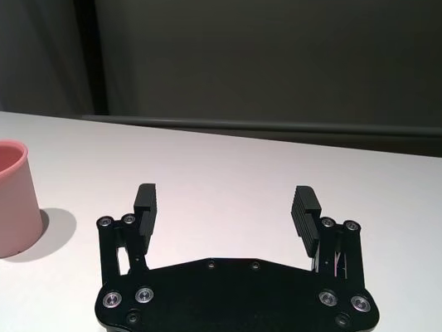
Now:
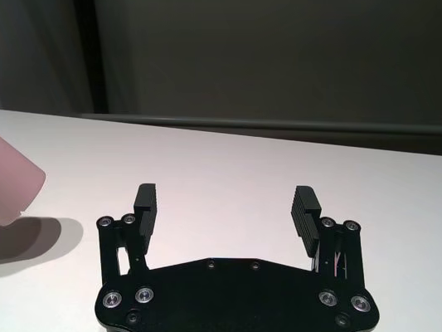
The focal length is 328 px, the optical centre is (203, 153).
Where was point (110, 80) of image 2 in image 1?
[110, 82]
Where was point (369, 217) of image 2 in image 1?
[369, 217]
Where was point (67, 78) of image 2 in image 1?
[67, 80]
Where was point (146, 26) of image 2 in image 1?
[146, 29]
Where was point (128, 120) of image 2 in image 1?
[128, 122]
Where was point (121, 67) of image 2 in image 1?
[121, 69]
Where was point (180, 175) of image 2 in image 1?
[179, 176]
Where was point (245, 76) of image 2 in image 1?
[244, 78]
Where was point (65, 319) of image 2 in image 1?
[64, 319]
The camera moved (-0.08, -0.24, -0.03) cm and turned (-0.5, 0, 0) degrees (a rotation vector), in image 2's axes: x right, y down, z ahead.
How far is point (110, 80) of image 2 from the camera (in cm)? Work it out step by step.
Match in image 1: (110, 82)
Lens distortion: small
Without the rotation = (110, 82) rotated by (0.5, 0, 0) degrees = (110, 79)
Shift in y = 79 - 80 = -1 px, too small to triangulate
Estimated depth ≈ 97.7 cm
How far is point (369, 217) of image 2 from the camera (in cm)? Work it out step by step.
Match in image 1: (369, 217)
Lens distortion: small
Without the rotation = (369, 217) rotated by (0.5, 0, 0) degrees = (369, 214)
Shift in y = 214 - 217 = -3 px, too small to triangulate
Estimated depth ≈ 31.9 cm
